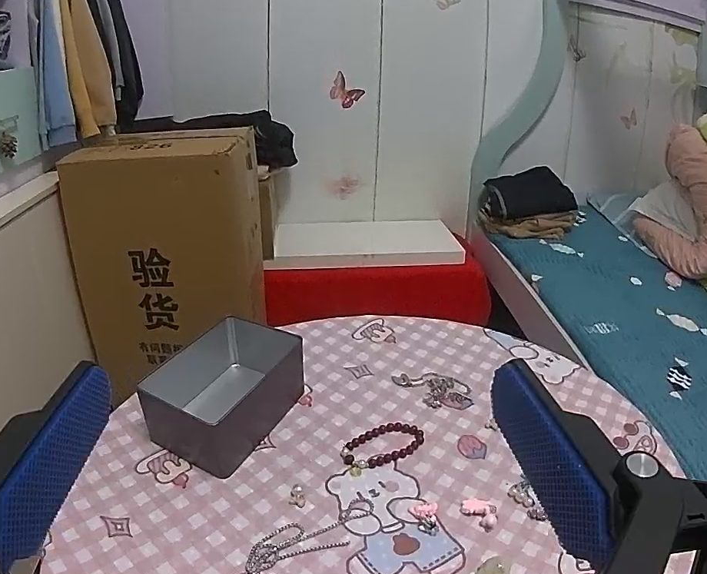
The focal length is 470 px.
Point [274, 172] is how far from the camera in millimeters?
1532 millimeters
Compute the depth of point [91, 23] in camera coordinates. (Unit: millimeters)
1003 millimeters
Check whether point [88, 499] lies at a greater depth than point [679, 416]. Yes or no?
no
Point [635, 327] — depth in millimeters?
1072 millimeters
